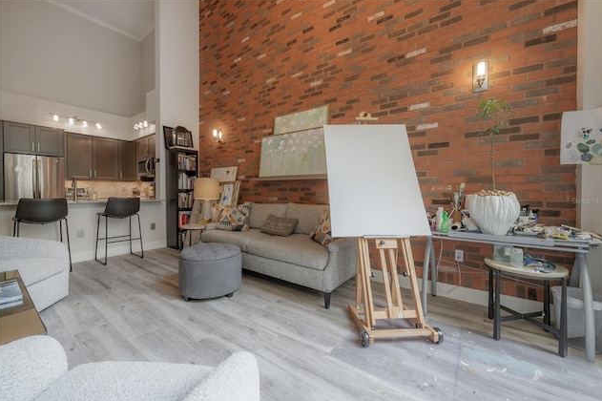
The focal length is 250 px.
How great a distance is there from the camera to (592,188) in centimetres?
182

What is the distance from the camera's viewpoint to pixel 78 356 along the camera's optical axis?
156 centimetres

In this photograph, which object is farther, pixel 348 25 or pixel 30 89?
pixel 30 89

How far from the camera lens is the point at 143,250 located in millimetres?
4210

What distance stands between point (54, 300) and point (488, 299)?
3786 mm

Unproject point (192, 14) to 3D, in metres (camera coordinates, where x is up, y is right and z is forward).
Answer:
(3.69, -2.16, 4.93)

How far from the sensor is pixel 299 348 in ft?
5.48

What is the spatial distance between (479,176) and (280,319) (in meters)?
2.18

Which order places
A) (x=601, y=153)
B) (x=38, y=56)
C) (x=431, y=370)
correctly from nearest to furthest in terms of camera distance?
(x=431, y=370) → (x=601, y=153) → (x=38, y=56)

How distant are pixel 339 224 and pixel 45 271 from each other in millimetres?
2466

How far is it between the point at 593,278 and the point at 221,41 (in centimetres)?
572

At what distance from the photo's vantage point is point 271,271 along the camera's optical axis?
8.66 ft

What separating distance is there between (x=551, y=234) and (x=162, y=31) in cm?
596

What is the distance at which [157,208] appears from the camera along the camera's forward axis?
4.43 m

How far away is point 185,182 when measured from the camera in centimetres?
455

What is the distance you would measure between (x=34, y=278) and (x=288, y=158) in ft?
9.05

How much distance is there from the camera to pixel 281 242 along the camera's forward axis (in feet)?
8.80

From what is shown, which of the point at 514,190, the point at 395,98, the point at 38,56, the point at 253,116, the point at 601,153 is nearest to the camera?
the point at 601,153

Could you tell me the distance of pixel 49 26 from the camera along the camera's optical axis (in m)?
4.98

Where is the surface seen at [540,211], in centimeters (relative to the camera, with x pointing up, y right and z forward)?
(-9, 198, 206)

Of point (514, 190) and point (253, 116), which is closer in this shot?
point (514, 190)

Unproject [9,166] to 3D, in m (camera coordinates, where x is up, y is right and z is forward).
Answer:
(0.58, -5.00, 4.25)

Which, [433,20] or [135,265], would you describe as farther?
[135,265]
